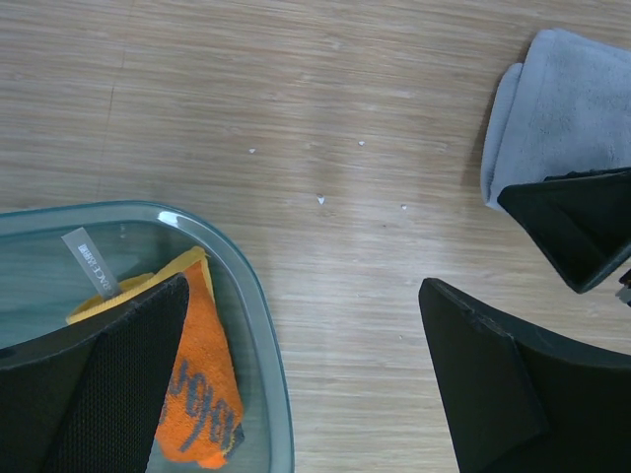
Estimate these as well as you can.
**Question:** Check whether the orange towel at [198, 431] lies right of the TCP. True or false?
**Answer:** False.

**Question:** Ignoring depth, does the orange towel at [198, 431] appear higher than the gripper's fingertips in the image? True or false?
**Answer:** False.

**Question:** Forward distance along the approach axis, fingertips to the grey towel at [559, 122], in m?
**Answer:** Around 0.175 m forward.

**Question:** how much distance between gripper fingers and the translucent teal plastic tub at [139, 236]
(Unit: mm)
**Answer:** Looks like 194 mm.

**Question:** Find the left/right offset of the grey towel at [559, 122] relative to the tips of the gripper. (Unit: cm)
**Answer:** Something like 19.3 cm right.

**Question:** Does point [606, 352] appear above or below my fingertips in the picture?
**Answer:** Point [606, 352] appears below the fingertips in the picture.

